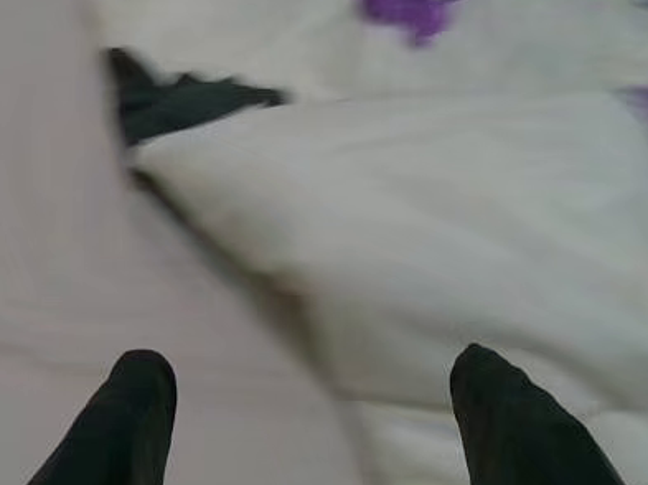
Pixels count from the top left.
- depth of the point at column 411, row 264
Options: 97.8 cm | 29.0 cm | 43.5 cm | 65.2 cm
- 29.0 cm
- Judging by depth only, is the point at column 370, row 15 nearer to the viewer than the point at column 91, row 182?
Options: No | Yes
- No
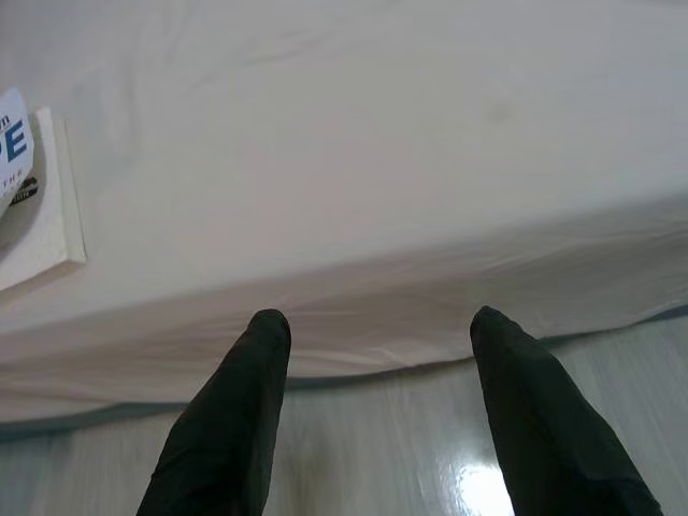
- depth of the point at column 383, row 389
Options: 35.7 cm | 71.2 cm
- 71.2 cm
- Judging by depth only, is the point at column 657, row 449 nearer to the viewer than the point at column 411, row 273?
Options: No | Yes
- No
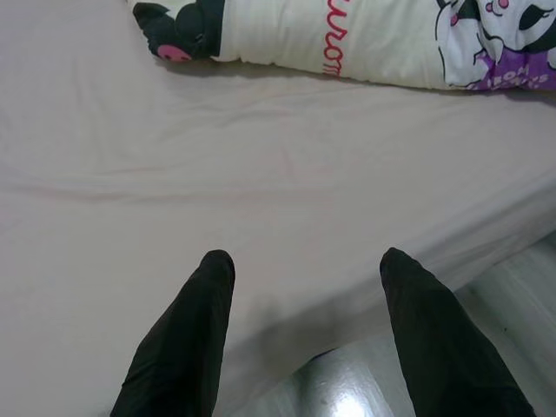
- depth of the point at column 183, row 146
Options: 79.2 cm | 39.1 cm | 19.3 cm
- 39.1 cm
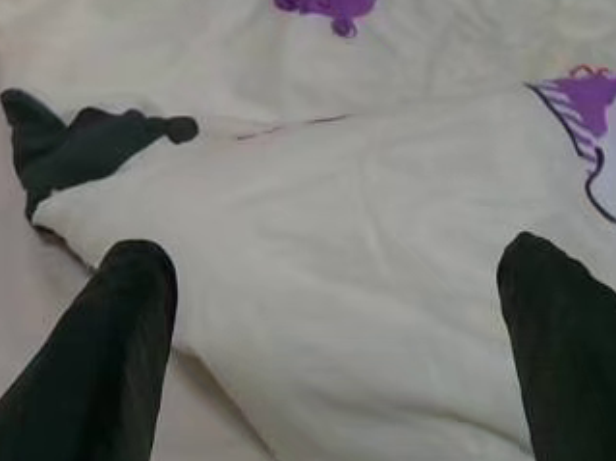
- depth of the point at column 271, row 384
Options: 96.6 cm | 32.4 cm | 56.0 cm
- 32.4 cm
